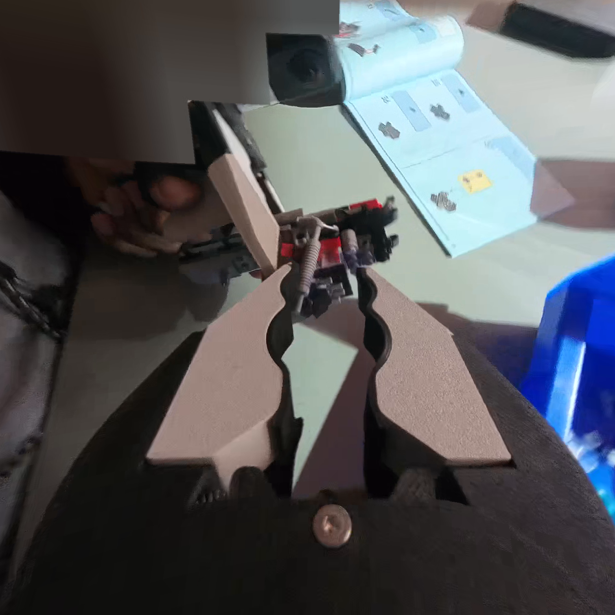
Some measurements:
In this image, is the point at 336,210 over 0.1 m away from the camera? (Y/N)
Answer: Y.
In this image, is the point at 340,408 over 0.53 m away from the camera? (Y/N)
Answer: N.
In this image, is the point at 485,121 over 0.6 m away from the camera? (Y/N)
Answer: N.
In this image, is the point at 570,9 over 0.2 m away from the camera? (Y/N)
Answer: Y.
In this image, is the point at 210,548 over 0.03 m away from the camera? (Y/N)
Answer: Y.
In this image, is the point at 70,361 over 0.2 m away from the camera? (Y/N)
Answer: Y.
